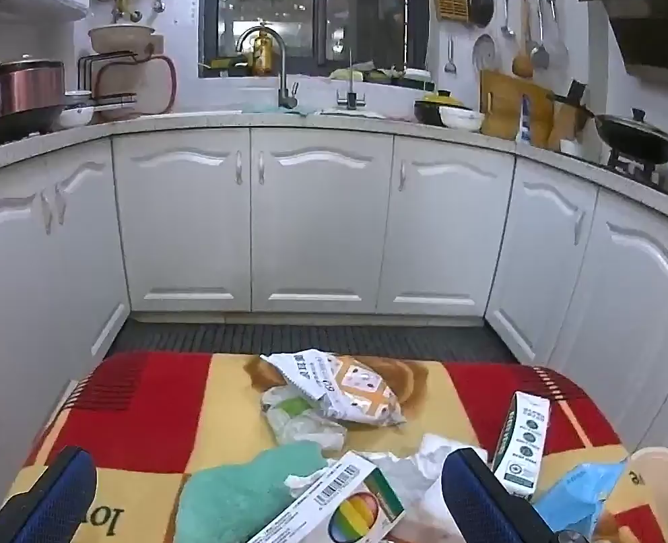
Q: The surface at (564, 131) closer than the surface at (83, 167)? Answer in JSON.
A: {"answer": false}
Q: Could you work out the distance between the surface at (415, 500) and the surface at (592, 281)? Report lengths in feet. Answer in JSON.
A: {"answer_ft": 3.3}
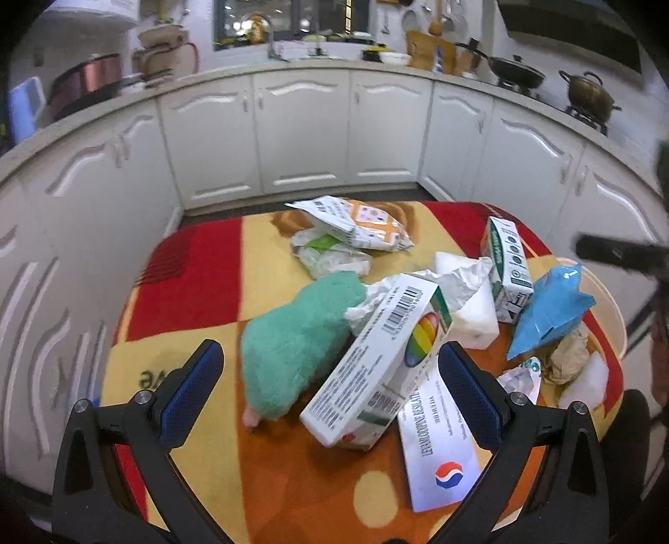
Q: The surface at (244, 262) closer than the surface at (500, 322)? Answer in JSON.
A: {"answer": false}
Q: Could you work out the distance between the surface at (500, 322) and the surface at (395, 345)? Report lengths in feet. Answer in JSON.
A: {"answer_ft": 0.5}
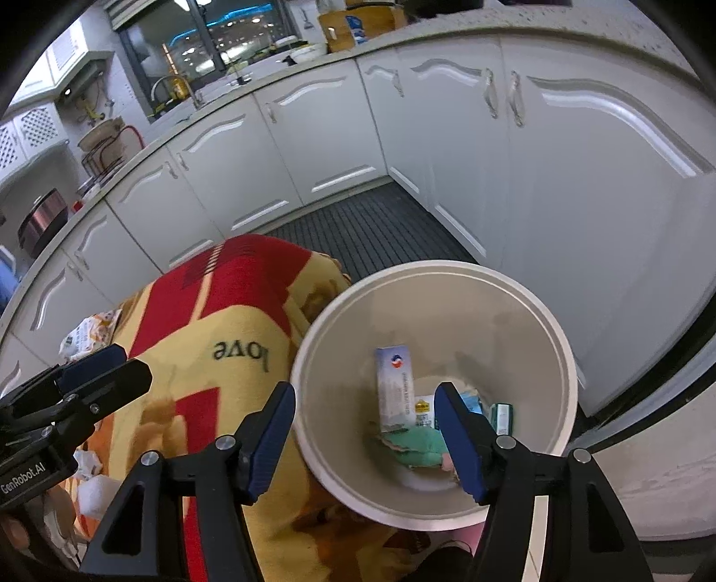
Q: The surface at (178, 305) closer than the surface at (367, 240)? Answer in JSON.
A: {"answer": true}
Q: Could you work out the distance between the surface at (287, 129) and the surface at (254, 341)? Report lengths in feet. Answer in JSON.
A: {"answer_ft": 3.8}
